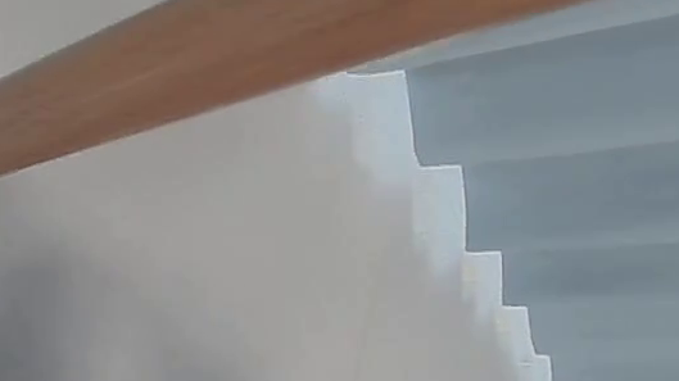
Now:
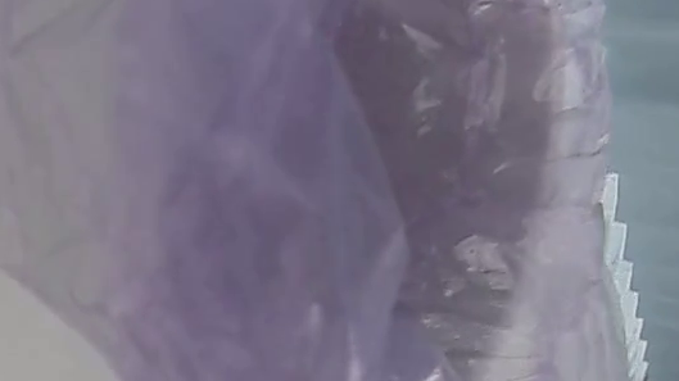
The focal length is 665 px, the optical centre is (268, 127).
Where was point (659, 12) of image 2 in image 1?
[557, 228]
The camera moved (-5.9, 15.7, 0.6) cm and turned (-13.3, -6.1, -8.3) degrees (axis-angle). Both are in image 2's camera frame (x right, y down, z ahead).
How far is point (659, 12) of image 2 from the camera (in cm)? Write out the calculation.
Same point in image 1: (557, 228)
Lens distortion: too large to triangulate
Estimated depth ≈ 80.6 cm
